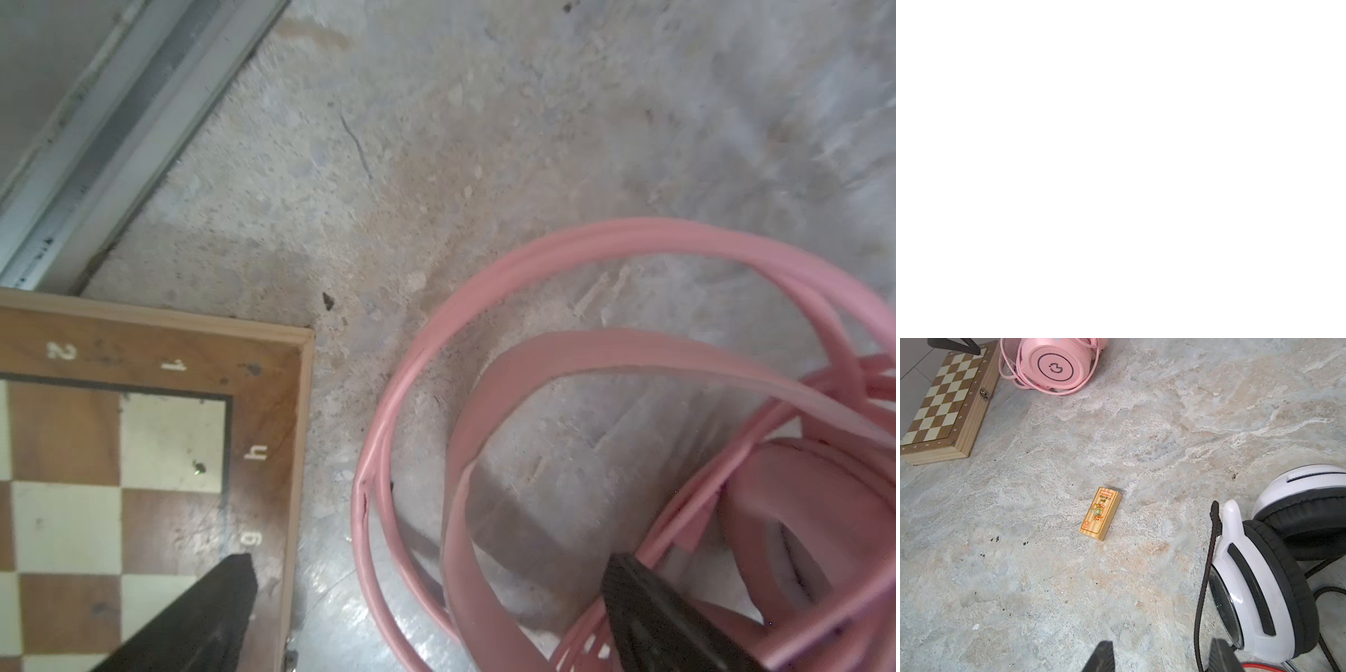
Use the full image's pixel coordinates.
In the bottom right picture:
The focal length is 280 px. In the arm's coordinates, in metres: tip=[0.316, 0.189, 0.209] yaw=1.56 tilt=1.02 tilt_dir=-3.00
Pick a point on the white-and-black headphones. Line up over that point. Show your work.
White-and-black headphones: pixel (1263, 586)
Spot straight below the gripper: (1207, 667)
Error right in the image ≈ 0.051 m
Error up in the image ≈ 0.042 m
Image right, in the arm's axes = (cos(yaw), sin(yaw)) = (cos(1.56), sin(1.56)) = (0.011, 1.000)
Image up, in the arm's axes = (-sin(yaw), cos(yaw)) = (-1.000, 0.011)
Move = error right × image right + error up × image up = 0.051 × (0.011, 1.000) + 0.042 × (-1.000, 0.011) = (-0.041, 0.051) m
Goal = tip + move = (0.316, 0.189) + (-0.041, 0.051) = (0.275, 0.240) m
Distance to move = √((-0.041)² + 0.051²) = 0.065 m
Lined up already (within 0.02 m)? 0.065 ≥ 0.02, so no
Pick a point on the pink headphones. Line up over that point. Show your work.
Pink headphones: pixel (1056, 363)
Spot straight below the gripper: (1207, 667)
Error right in the image ≈ -0.185 m
Error up in the image ≈ 0.373 m
Image right, in the arm's axes = (cos(yaw), sin(yaw)) = (cos(1.56), sin(1.56)) = (0.011, 1.000)
Image up, in the arm's axes = (-sin(yaw), cos(yaw)) = (-1.000, 0.011)
Move = error right × image right + error up × image up = -0.185 × (0.011, 1.000) + 0.373 × (-1.000, 0.011) = (-0.375, -0.181) m
Goal = tip + move = (0.316, 0.189) + (-0.375, -0.181) = (-0.059, 0.008) m
Distance to move = √((-0.375)² + (-0.181)²) = 0.416 m
Lined up already (within 0.02 m)? 0.416 ≥ 0.02, so no
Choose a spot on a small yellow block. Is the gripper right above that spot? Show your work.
Small yellow block: pixel (1100, 513)
Spot straight below the gripper: (1207, 667)
Error right in the image ≈ -0.113 m
Error up in the image ≈ 0.153 m
Image right, in the arm's axes = (cos(yaw), sin(yaw)) = (cos(1.56), sin(1.56)) = (0.011, 1.000)
Image up, in the arm's axes = (-sin(yaw), cos(yaw)) = (-1.000, 0.011)
Move = error right × image right + error up × image up = -0.113 × (0.011, 1.000) + 0.153 × (-1.000, 0.011) = (-0.154, -0.111) m
Goal = tip + move = (0.316, 0.189) + (-0.154, -0.111) = (0.162, 0.078) m
Distance to move = √((-0.154)² + (-0.111)²) = 0.190 m
Lined up (within 0.02 m)? 0.190 ≥ 0.02, so no
